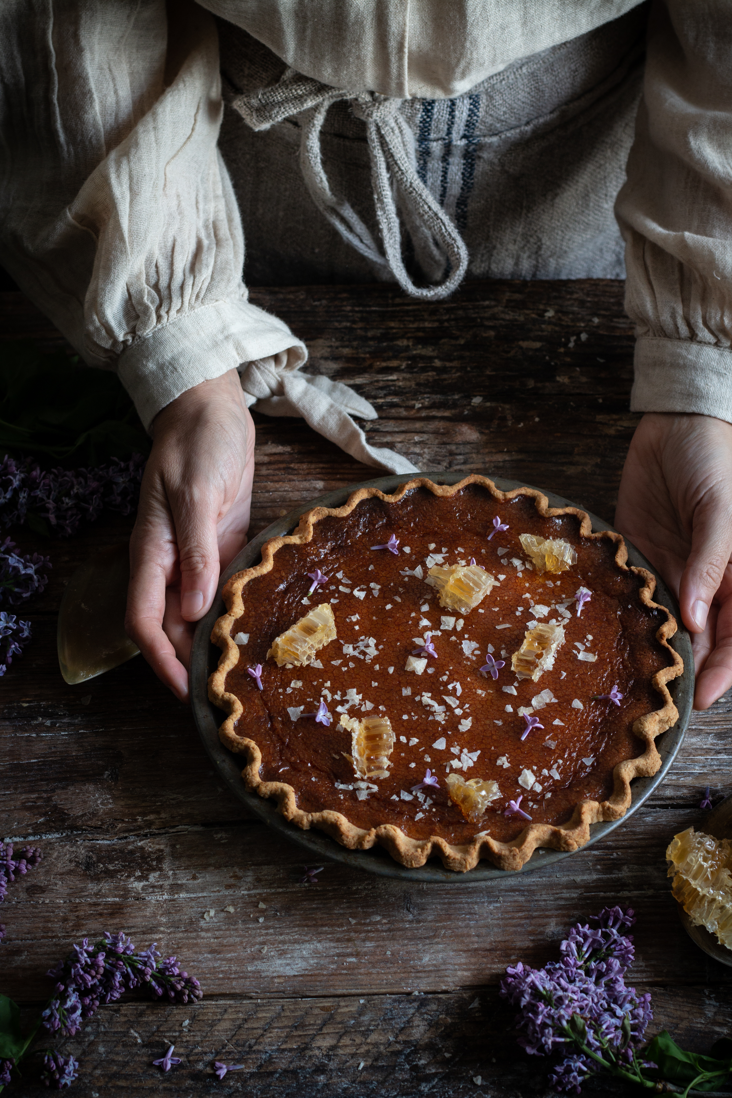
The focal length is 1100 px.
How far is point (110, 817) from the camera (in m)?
0.580
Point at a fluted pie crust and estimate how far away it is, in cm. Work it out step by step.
Location: (390, 831)
Edges: (215, 673), (653, 742)
Size in the image = sqrt((653 - 215)^2 + (742 - 673)^2) = 443 px
Actual size ≈ 21.7 cm
Depth = focal length * actual size / size in the image = 1100 * 21.7 / 443 = 53.9 cm
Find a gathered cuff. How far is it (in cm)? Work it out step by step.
Location: (201, 353)
Edges: (120, 379), (284, 324)
Size in the image = sqrt((284 - 120)^2 + (379 - 324)^2) = 173 px
Actual size ≈ 10.3 cm
Depth = focal length * actual size / size in the image = 1100 * 10.3 / 173 = 65.5 cm
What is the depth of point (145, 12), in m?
0.638
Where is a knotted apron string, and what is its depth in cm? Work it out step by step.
Location: (383, 176)
Edges: (280, 79), (460, 281)
Size in the image = sqrt((460 - 280)^2 + (281 - 79)^2) = 271 px
Actual size ≈ 17.2 cm
Depth = focal length * actual size / size in the image = 1100 * 17.2 / 271 = 69.8 cm
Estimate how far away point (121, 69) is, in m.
0.634
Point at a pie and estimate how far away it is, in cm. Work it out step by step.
Location: (446, 673)
Edges: (219, 663), (676, 676)
Size in the image = sqrt((676 - 219)^2 + (676 - 663)^2) = 457 px
Actual size ≈ 24.3 cm
Depth = focal length * actual size / size in the image = 1100 * 24.3 / 457 = 58.5 cm
